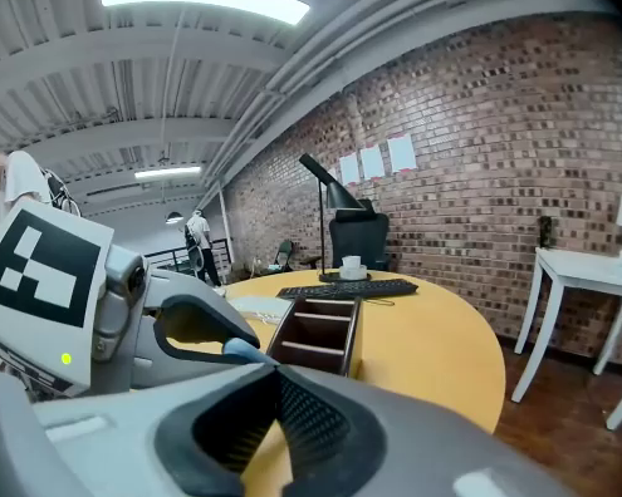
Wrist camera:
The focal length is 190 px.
how far is point (x=446, y=252) from the round table at (x=439, y=350) in real life
Measure in cm. Answer skip if you can't see it.
=> 144.2
Which sits in front relative to the camera, point (x=425, y=260) or point (x=117, y=368)?
=> point (x=117, y=368)
Where in the image do you see the wooden box, and how far from the camera (in cm)? Answer skip if you can't see it.
=> (x=323, y=325), 25.4 centimeters
Checking: how far is point (x=277, y=433) from my camera right now (cm)?
=> 16.6
